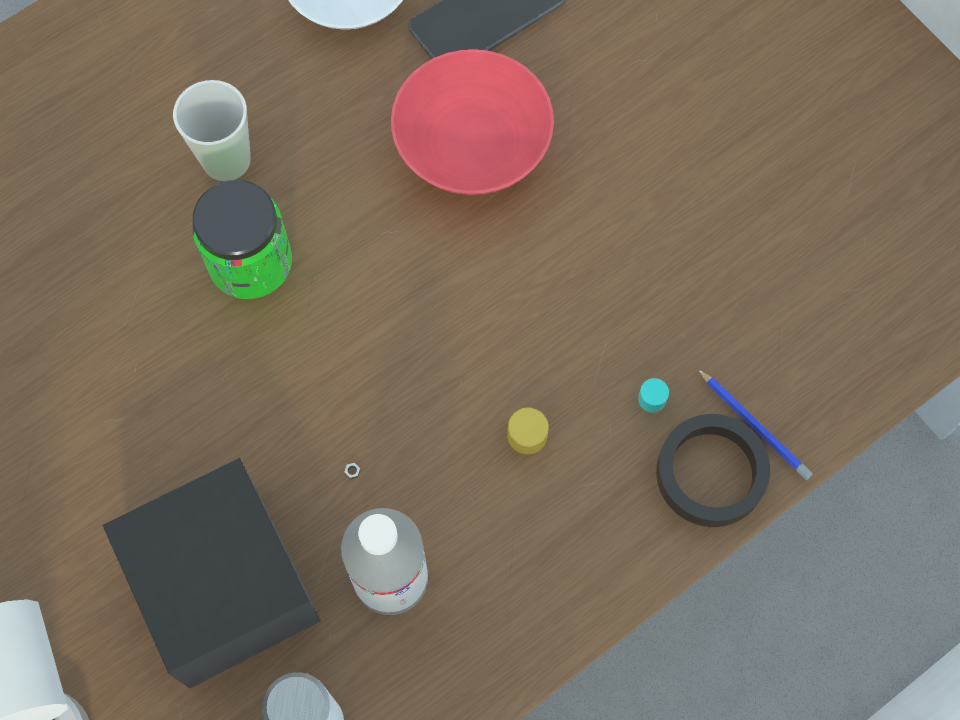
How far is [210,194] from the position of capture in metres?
1.329

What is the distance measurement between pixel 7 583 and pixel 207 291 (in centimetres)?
32.6

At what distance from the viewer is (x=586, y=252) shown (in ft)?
4.665

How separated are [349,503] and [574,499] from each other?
0.206 meters

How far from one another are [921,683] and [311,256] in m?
0.962

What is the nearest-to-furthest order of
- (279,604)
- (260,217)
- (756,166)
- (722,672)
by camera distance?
(279,604), (260,217), (756,166), (722,672)

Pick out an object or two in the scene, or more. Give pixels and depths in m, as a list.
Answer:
- bowl (472, 121): 1.467 m
- bottle (385, 560): 1.166 m

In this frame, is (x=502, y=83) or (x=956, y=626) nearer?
(x=502, y=83)

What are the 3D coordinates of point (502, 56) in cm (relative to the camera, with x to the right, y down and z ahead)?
(2.2, -29.9, 144.4)

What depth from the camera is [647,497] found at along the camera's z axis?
1.338 meters

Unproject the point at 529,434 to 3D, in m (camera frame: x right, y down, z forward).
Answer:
(0.045, 0.068, 1.330)

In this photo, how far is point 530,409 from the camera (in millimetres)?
1338

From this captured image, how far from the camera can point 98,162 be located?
145.6cm

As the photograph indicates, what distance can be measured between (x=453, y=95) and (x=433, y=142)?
5.4 centimetres

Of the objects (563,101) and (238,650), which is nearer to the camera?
(238,650)

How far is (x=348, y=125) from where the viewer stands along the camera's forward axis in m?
1.470

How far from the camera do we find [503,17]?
1.503 metres

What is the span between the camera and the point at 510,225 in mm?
1432
